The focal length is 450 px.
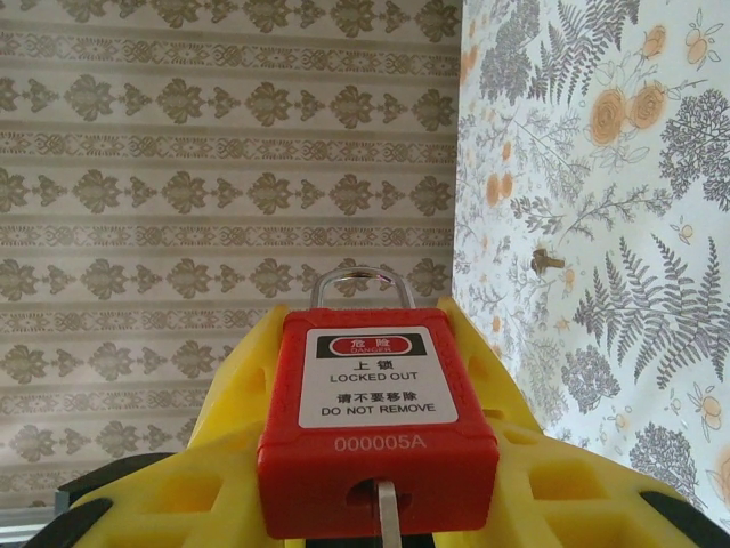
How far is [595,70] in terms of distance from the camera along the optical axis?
0.343 metres

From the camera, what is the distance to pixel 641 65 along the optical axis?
0.295 metres

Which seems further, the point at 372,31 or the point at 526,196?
the point at 372,31

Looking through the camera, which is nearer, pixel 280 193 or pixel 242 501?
pixel 242 501

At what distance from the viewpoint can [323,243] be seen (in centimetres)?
75.9

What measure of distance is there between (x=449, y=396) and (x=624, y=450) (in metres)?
0.309

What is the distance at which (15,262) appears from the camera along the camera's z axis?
0.703 meters

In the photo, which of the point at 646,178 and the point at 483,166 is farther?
the point at 483,166

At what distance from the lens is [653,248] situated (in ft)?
0.940

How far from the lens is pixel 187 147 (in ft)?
2.319

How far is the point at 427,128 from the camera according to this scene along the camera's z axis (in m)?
0.746

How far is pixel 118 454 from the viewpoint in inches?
30.57

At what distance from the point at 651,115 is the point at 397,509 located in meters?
0.313

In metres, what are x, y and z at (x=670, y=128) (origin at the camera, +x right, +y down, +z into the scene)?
(0.186, -0.090, 0.272)

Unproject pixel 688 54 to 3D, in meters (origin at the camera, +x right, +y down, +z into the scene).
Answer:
(0.187, -0.128, 0.258)

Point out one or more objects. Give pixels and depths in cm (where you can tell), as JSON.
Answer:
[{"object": "metal shackle", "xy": [359, 272]}, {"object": "white label", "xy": [376, 377], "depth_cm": 8.4}, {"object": "key", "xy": [388, 514], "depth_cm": 6.8}]

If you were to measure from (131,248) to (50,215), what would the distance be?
5.14 inches

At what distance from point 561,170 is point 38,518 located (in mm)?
973
